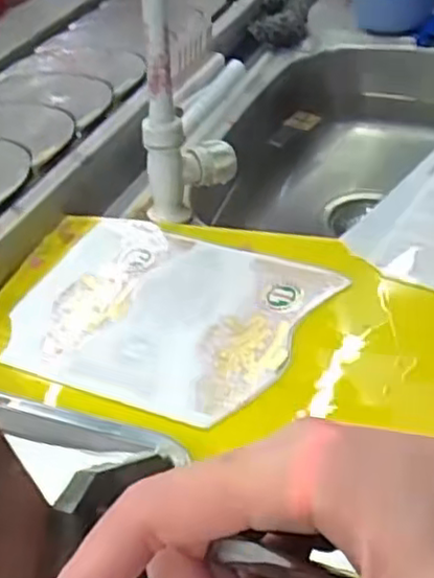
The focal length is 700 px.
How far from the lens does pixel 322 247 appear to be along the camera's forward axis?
58.5cm

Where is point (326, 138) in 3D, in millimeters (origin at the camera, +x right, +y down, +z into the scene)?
(148, -200, 930)

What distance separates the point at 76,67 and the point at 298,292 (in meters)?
0.540

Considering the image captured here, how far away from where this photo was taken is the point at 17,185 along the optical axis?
715 mm

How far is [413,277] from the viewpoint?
0.540 m

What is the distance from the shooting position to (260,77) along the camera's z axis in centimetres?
86.9

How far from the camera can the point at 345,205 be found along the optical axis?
82.1cm

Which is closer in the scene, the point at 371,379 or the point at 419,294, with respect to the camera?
the point at 371,379

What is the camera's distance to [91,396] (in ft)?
1.663

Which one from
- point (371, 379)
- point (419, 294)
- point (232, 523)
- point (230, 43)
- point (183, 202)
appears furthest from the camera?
point (230, 43)

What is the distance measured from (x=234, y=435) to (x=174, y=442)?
3.9 cm

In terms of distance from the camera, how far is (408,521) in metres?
0.164

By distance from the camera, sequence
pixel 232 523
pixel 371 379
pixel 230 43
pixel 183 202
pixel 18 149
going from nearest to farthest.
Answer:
pixel 232 523, pixel 371 379, pixel 183 202, pixel 18 149, pixel 230 43

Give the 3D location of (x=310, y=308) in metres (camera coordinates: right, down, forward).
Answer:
(0.072, 0.015, 0.533)

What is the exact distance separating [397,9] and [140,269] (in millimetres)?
529

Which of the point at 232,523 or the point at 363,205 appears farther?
the point at 363,205

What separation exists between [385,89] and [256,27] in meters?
0.188

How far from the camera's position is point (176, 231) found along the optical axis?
2.074ft

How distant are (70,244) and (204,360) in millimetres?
202

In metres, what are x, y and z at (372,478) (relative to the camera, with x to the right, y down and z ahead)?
(0.038, 0.047, 0.169)

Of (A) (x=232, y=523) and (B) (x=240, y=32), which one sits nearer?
(A) (x=232, y=523)

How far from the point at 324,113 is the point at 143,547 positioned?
825mm

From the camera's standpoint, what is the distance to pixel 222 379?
1.621 ft
